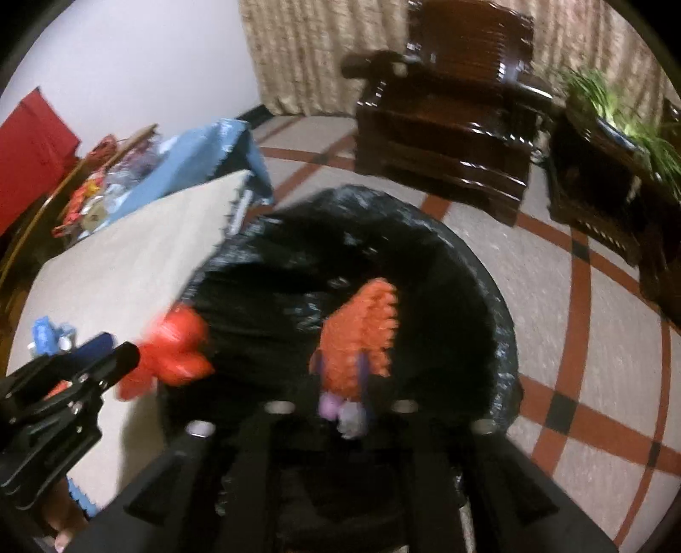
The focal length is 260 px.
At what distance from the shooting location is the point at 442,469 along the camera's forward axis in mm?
52

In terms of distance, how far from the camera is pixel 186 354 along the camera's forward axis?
0.156 m

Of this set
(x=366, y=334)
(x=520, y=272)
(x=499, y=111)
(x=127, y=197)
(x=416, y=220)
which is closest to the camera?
(x=366, y=334)

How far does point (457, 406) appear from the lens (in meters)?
0.180

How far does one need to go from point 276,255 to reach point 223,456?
265mm

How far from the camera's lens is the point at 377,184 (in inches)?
45.72

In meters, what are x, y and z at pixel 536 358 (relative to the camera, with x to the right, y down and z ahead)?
(0.590, 0.207, 0.609)

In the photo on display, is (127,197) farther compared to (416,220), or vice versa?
(127,197)

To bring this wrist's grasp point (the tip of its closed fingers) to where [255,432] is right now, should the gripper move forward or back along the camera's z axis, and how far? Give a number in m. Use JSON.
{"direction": "back", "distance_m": 0.063}

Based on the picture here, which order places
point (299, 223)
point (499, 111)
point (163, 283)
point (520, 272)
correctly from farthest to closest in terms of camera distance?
point (499, 111)
point (520, 272)
point (163, 283)
point (299, 223)

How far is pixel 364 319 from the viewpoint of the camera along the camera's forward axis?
119 mm

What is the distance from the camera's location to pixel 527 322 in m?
0.677

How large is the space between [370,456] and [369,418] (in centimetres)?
1.4

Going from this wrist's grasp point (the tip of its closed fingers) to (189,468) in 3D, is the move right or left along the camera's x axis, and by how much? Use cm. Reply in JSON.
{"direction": "left", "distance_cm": 4.1}

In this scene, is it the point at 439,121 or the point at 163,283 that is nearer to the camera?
the point at 163,283

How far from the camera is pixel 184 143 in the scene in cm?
71.9

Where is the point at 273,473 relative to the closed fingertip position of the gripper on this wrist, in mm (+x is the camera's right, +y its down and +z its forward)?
(-18, 11, -76)

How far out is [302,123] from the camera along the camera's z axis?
183.1 cm

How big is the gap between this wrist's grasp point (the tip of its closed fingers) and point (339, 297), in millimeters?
222

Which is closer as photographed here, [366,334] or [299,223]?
[366,334]

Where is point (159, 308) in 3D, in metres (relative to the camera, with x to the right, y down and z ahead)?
(-0.244, 0.025, 0.292)

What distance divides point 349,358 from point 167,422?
20.1cm

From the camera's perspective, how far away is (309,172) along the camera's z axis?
132.2cm

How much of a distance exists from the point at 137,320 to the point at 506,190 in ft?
3.759

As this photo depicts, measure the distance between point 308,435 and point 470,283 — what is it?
192 millimetres

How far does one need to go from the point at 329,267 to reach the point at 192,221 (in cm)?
26.4

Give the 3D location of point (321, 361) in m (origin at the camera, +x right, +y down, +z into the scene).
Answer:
(-0.009, 0.033, 0.118)
